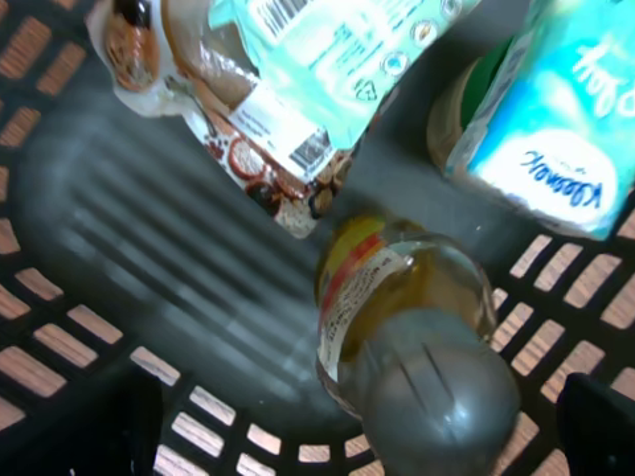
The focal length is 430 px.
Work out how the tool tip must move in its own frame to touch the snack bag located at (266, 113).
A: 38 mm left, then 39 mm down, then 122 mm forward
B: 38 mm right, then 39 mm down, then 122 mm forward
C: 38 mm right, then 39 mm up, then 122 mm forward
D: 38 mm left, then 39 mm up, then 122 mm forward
D
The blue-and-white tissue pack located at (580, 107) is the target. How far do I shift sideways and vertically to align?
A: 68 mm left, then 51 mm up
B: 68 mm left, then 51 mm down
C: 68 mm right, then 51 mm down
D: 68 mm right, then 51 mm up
D
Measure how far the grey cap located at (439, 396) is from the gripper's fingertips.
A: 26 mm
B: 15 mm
A
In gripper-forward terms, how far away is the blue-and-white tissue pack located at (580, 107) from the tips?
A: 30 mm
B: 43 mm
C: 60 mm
C
